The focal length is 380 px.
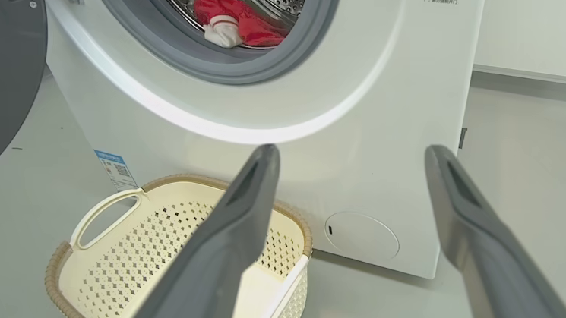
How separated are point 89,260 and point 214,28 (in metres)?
0.353

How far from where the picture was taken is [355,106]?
1.296 feet

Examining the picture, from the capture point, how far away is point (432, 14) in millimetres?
305

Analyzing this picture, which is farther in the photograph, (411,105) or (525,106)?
(525,106)

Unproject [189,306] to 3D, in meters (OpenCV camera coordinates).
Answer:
(-0.016, 0.026, 0.068)

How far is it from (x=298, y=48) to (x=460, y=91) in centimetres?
17.6

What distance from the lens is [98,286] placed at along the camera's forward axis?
0.539 m

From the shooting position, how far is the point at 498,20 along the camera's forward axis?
812 mm

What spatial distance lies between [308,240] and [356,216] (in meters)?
0.087

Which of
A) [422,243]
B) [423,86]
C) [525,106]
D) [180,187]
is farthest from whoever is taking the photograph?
[525,106]

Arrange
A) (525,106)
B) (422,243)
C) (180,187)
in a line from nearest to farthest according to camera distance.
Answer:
(422,243)
(180,187)
(525,106)

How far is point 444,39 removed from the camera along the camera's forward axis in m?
0.313

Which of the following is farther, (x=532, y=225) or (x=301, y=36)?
(x=532, y=225)

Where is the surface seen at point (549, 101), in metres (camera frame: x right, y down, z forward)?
(0.711, -0.156, 0.897)

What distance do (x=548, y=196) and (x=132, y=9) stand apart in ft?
2.530

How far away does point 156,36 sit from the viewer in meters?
0.498

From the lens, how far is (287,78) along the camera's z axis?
1.436 ft

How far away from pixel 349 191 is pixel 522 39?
0.673 metres

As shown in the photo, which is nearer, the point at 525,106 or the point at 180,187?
the point at 180,187

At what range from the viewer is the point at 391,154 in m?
0.416

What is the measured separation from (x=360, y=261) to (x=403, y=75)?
0.364 m

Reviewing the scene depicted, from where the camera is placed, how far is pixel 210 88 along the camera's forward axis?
0.501 m

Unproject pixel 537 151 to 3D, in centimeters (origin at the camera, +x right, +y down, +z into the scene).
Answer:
(56.4, -1.7, 75.3)
